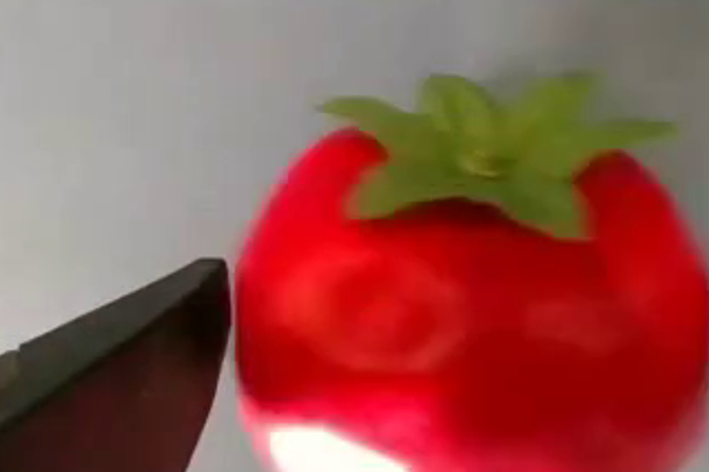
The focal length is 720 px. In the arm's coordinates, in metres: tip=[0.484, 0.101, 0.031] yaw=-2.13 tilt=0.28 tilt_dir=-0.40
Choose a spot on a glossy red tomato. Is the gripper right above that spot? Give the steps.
Glossy red tomato: at (475, 357)
Spot straight below the gripper: (502, 290)
Offset right in the picture ≈ -0.004 m
Offset up in the picture ≈ -0.003 m
Picture right, in the arm's axes = (cos(yaw), sin(yaw)) = (cos(-2.13), sin(-2.13)) = (-0.531, -0.848)
Picture up, in the arm's axes = (-sin(yaw), cos(yaw)) = (0.848, -0.531)
Move = offset right · picture right + offset up · picture up = -0.004 · (-0.531, -0.848) + (-0.003) · (0.848, -0.531) = (0.000, 0.005) m
Target = tip + move = (0.484, 0.101) + (0.000, 0.005) = (0.484, 0.106) m
Length of the move = √(0.000² + 0.005²) = 0.005 m
Lined up (within 0.02 m)? 0.005 < 0.02, so yes
